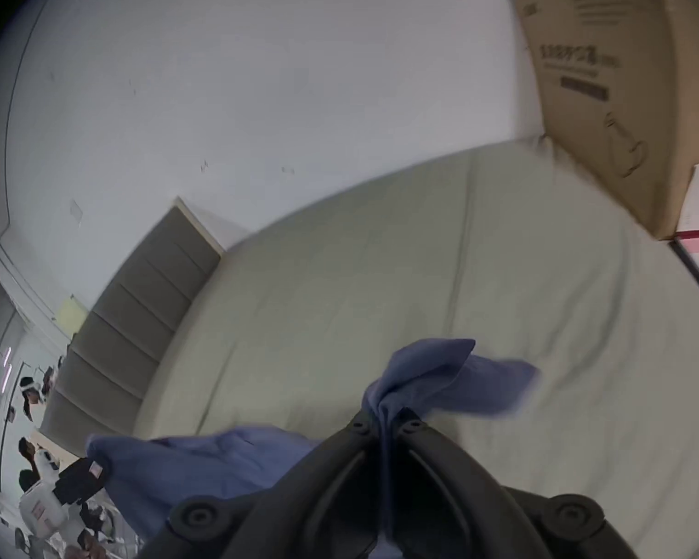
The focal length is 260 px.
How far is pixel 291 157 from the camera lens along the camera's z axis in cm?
91.5

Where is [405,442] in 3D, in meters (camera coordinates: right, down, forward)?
(0.018, 0.055, 0.075)

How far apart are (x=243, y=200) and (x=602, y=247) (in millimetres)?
1224

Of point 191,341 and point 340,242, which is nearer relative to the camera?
point 340,242

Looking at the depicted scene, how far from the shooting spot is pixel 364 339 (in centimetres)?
40.8

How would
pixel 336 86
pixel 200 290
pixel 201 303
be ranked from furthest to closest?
pixel 200 290
pixel 201 303
pixel 336 86

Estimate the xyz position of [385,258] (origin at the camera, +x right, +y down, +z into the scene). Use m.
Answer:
(0.073, -0.044, 0.530)

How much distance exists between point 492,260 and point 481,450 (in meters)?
0.294

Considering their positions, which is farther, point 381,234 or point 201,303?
point 201,303

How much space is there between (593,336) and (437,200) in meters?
0.467

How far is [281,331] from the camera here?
0.537m

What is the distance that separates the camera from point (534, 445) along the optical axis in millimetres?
186

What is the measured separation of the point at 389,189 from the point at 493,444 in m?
0.717

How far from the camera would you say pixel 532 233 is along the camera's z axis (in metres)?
0.381

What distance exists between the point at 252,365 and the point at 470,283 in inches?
17.72

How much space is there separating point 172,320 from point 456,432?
3.693 ft

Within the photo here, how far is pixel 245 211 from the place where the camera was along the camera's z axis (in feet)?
3.693

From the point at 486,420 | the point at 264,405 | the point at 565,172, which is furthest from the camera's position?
the point at 565,172

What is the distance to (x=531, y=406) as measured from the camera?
0.710 feet

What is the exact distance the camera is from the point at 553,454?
168 mm

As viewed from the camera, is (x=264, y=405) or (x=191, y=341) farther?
(x=191, y=341)

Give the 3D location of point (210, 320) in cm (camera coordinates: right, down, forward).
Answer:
(-46.1, 12.4, 78.3)

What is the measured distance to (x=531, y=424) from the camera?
203 mm
